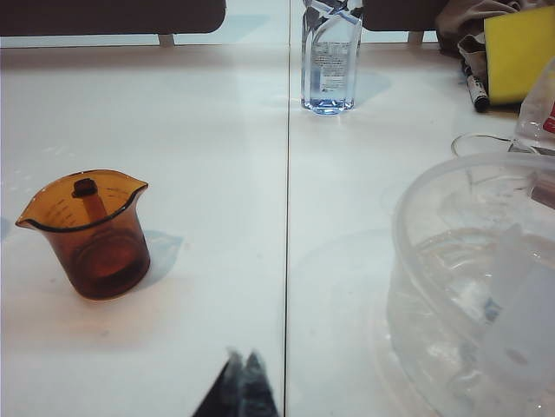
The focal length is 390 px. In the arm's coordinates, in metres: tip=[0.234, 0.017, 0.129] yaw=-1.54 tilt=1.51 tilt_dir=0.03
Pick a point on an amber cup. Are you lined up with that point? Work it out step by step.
Amber cup: at (91, 235)
Where the gripper would land, going straight down: below the image
Offset right in the image ≈ -0.098 m
Offset up in the image ≈ 0.108 m
Image right, in the arm's axes = (cos(yaw), sin(yaw)) = (cos(-1.54), sin(-1.54)) = (0.031, -1.000)
Image up, in the arm's axes = (-sin(yaw), cos(yaw)) = (1.000, 0.031)
Move = offset right × image right + offset up × image up = -0.098 × (0.031, -1.000) + 0.108 × (1.000, 0.031) = (0.105, 0.101) m
New position = tip + move = (0.234, 0.017) + (0.105, 0.101) = (0.339, 0.118) m
Length of the move = √(0.105² + 0.101²) = 0.146 m
Lined up (within 0.02 m)? 0.146 ≥ 0.02, so no
